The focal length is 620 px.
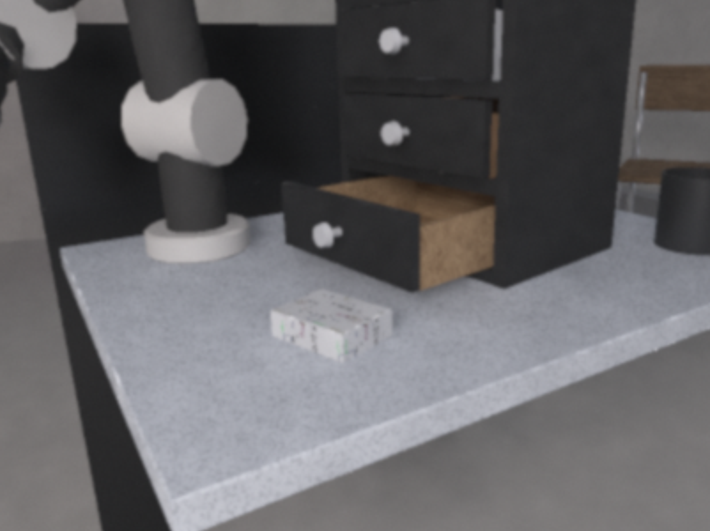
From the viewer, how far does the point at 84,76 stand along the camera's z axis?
96.5 centimetres

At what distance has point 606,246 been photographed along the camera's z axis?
0.81m

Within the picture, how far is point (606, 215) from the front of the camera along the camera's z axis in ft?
2.59

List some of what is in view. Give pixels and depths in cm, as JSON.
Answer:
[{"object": "box", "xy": [331, 324], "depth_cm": 54.7}, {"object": "mug", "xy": [696, 209], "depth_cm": 76.1}]

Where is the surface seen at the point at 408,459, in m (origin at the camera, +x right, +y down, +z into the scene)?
(0.128, 0.461, 1.484)

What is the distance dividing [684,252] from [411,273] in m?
0.40

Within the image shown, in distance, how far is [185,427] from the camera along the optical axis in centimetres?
45.3

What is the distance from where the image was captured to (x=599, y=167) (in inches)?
29.59

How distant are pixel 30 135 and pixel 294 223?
47.1cm

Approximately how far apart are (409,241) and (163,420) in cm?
28.5

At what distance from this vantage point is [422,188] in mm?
914

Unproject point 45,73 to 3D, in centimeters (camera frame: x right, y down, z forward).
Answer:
(-46.4, -28.9, 93.8)

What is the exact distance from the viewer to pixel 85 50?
95.6cm

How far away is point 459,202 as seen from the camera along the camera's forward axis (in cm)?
86.2
